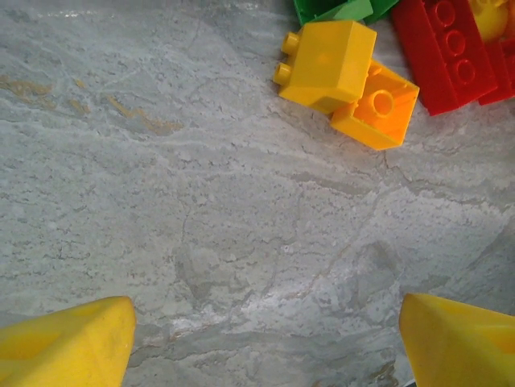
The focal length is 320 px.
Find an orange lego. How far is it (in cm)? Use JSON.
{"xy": [376, 120], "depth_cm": 15.3}
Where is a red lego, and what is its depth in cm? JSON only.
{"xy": [437, 30], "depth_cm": 16.4}
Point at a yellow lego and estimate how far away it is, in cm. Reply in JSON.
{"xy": [323, 76], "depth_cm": 13.7}
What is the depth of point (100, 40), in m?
0.134
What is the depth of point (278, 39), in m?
0.158
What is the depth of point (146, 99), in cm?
14.0
